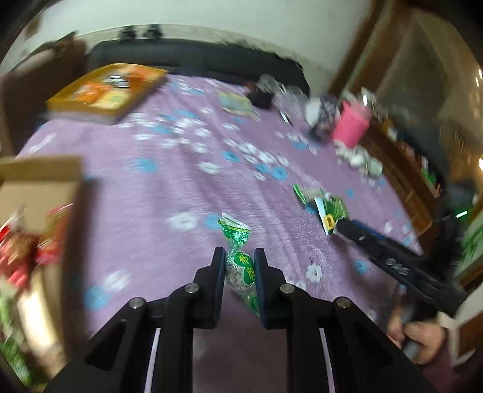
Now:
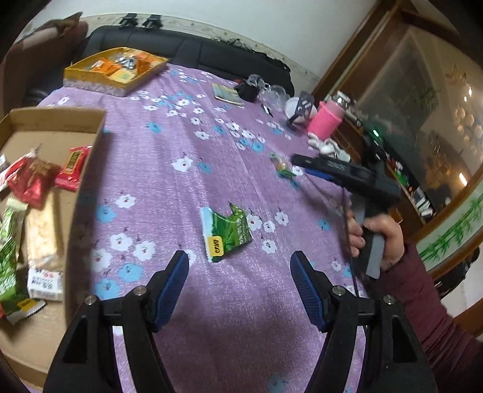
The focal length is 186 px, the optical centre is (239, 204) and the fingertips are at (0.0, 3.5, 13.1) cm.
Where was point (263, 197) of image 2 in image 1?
[292, 248]
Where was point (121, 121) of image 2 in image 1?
[108, 161]
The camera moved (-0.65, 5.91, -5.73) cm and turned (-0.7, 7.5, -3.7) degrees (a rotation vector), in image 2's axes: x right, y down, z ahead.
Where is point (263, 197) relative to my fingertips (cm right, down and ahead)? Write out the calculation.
In image 1: (292, 248)
Lens distortion: small
Corrected for the turn = (292, 248) rotated by (0.7, -7.5, 3.7) degrees = (264, 247)
Shift in y = 247 − 197 = 50 px
Pixels from centre = 247 − 204 = 43 px
Depth = (focal length × move down − pixels from centre × move ahead) / shift = (186 × 5.91 − 43 × (-5.73)) / 50 = (1099.26 − (-246.39)) / 50 = 1345.65 / 50 = 26.9 cm
Right of the camera = (x − centre x) × depth / focal length = (263 − 239) × 26.9 / 186 = 3.5 cm
Down from the camera = (y − centre y) × depth / focal length = (197 − 204) × 26.9 / 186 = -1.0 cm
Offset = (right, down, depth) − fingertips = (3.5, -1.0, 26.9) − (0.0, 3.5, 13.1) = (3.5, -4.5, 13.8) cm
Between the fingers? no
